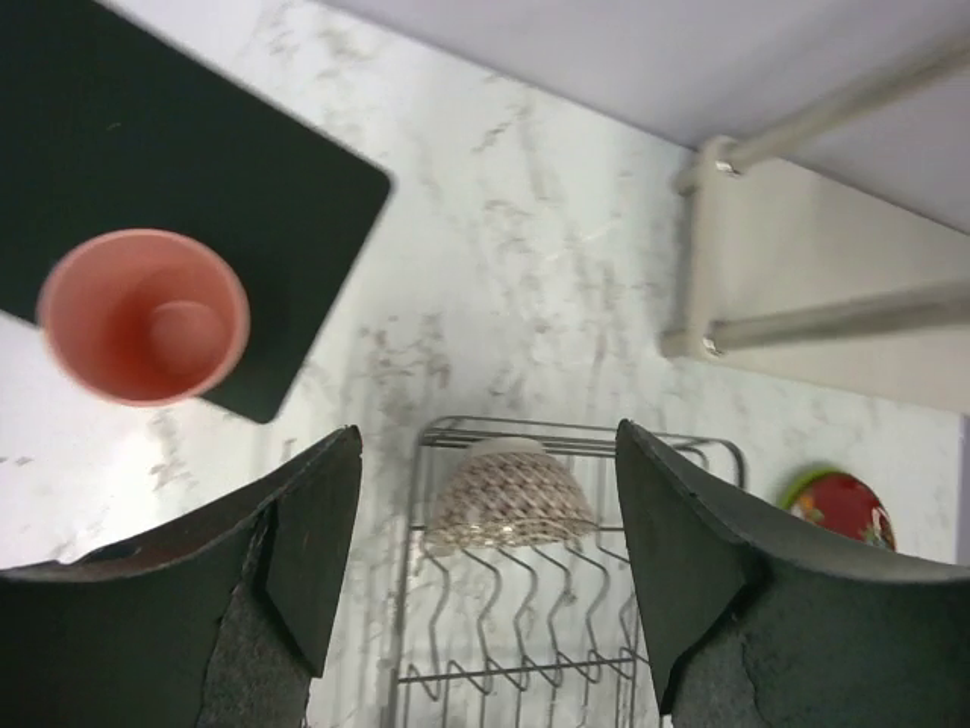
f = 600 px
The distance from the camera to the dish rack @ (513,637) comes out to 481 millimetres.
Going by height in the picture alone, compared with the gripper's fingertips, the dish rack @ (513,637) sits lower.
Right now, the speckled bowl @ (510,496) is 218 millimetres from the gripper tips.
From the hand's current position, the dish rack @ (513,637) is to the right.
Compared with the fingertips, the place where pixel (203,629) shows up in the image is lower.
